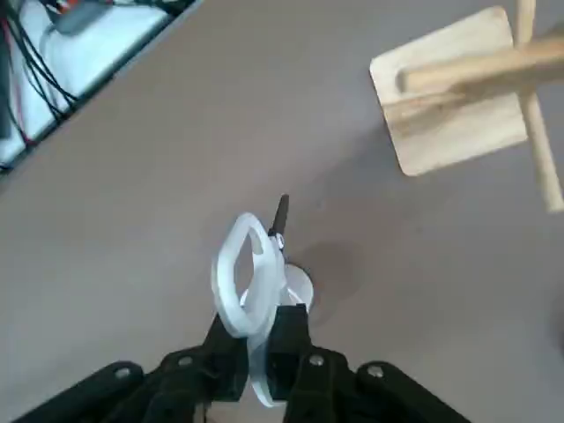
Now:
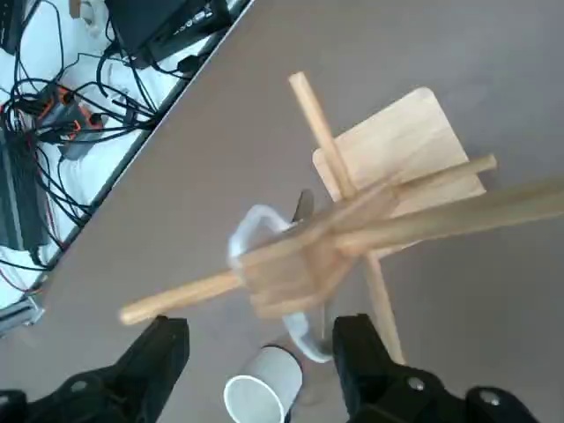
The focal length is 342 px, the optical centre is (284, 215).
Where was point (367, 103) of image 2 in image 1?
[435, 16]
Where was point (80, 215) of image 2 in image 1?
[60, 106]
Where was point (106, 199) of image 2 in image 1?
[100, 91]
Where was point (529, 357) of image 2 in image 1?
[531, 273]
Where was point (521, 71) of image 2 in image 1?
out of view
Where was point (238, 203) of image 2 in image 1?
[273, 106]
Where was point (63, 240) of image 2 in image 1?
[29, 136]
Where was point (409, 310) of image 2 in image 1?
[433, 228]
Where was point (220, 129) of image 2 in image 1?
[268, 21]
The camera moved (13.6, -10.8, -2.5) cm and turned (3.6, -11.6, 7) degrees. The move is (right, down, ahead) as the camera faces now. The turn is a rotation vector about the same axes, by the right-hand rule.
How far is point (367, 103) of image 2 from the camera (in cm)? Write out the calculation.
Match in image 1: (435, 16)
Lens distortion: small
Corrected for the turn = (435, 16) rotated by (-3.6, 11.6, -7) degrees = (492, 2)
Disparity in x = 492 - 367 = 125 px
Pixels from centre = 492 - 284 = 208 px
Depth = (focal length * move right - pixels from centre * move ahead) / disparity = (342 * 13.6 - 208 * (-2.5)) / 125 = (4651.2 - (-520)) / 125 = 5171.2 / 125 = 41.4 cm
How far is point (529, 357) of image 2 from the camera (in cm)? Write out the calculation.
Match in image 1: (531, 273)
Lens distortion: small
Corrected for the turn = (531, 273) rotated by (-3.6, 11.6, -7) degrees = (669, 267)
Disparity in x = 669 - 529 = 140 px
Pixels from centre = 669 - 284 = 385 px
Depth = (focal length * move right - pixels from centre * move ahead) / disparity = (342 * 13.6 - 385 * (-2.5)) / 140 = (4651.2 - (-962.5)) / 140 = 5613.7 / 140 = 40.1 cm
